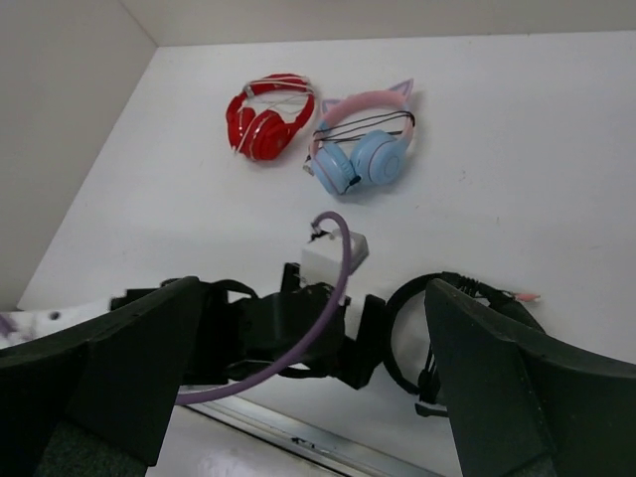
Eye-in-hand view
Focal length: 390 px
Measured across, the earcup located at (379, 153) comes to 0.076 m.
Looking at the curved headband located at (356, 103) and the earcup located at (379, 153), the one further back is the curved headband.
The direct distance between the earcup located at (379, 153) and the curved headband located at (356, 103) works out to 0.169 m.
